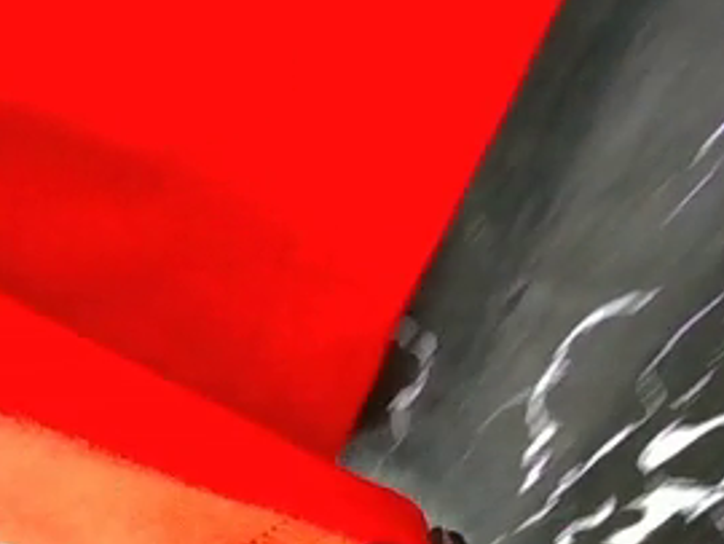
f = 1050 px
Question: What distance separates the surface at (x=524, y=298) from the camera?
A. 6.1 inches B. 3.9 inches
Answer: A

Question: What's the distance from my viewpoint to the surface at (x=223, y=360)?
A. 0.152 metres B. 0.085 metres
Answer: A

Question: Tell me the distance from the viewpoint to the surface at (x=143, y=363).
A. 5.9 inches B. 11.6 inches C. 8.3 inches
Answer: A

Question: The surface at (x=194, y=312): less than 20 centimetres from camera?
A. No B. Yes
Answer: B

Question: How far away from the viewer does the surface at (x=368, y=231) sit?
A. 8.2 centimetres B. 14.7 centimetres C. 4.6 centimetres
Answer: B

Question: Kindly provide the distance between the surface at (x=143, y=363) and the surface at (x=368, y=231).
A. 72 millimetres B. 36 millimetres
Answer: B

